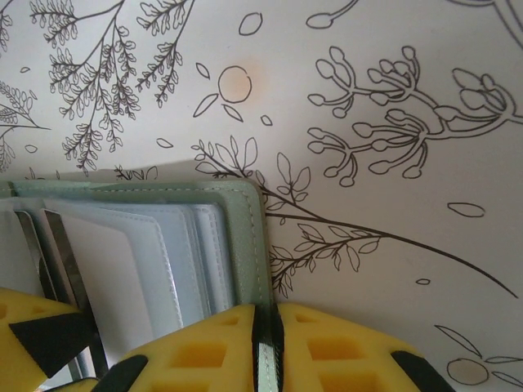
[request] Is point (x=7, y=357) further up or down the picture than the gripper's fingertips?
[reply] down
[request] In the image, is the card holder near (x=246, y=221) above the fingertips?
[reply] yes
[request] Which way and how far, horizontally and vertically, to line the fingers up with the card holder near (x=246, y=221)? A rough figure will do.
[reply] 0.01 meters to the left, then 0.03 meters up
